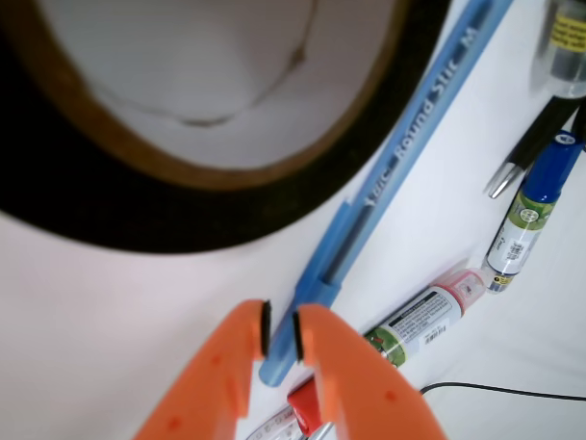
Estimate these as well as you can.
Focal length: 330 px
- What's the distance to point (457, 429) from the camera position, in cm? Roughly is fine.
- approx. 63cm
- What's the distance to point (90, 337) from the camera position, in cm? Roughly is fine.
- approx. 6cm
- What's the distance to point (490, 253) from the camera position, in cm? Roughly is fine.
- approx. 22cm
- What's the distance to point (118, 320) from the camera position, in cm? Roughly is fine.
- approx. 6cm
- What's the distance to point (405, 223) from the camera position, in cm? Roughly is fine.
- approx. 12cm
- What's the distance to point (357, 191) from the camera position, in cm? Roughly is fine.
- approx. 9cm
